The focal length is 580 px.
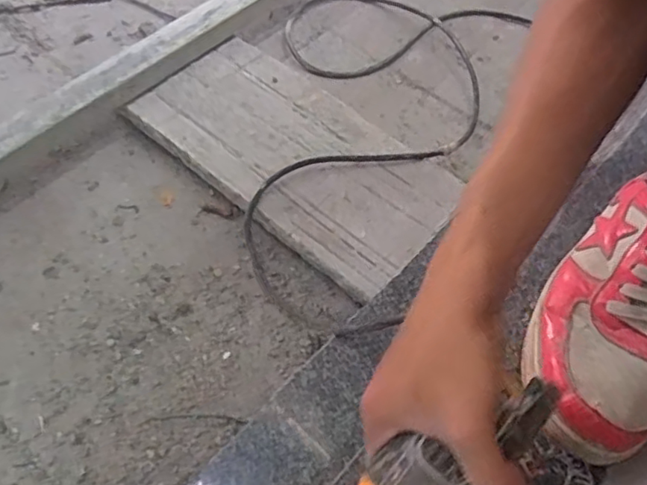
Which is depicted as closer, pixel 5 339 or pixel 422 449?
pixel 422 449

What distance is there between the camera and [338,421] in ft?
1.313

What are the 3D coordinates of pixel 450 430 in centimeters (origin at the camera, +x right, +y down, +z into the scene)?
(6.1, 8.9, 28.2)

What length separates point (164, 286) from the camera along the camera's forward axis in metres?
0.509

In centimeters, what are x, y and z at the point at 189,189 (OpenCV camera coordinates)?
(-13.0, -5.2, 56.0)

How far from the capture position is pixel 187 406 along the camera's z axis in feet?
1.499

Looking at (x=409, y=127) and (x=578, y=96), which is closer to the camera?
(x=578, y=96)

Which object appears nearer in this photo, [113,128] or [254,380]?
[254,380]

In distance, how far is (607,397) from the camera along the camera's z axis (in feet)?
1.176

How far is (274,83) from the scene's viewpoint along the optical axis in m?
0.589

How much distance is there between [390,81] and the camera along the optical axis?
0.637 metres

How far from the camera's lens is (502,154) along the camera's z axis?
0.299 metres

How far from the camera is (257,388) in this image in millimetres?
464

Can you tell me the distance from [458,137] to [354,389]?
0.303 m

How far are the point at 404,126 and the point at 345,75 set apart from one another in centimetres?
9.3

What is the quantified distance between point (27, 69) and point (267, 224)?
363 millimetres

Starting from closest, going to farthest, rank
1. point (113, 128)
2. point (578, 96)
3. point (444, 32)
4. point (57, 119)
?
point (578, 96) < point (57, 119) < point (113, 128) < point (444, 32)

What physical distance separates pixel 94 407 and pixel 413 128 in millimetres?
391

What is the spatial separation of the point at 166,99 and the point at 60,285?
20.6 centimetres

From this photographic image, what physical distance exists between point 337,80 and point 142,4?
0.912ft

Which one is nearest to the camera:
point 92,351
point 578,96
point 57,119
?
point 578,96

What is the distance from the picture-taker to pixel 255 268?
519 mm

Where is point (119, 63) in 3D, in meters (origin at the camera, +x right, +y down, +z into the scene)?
(-0.202, -0.178, 0.566)
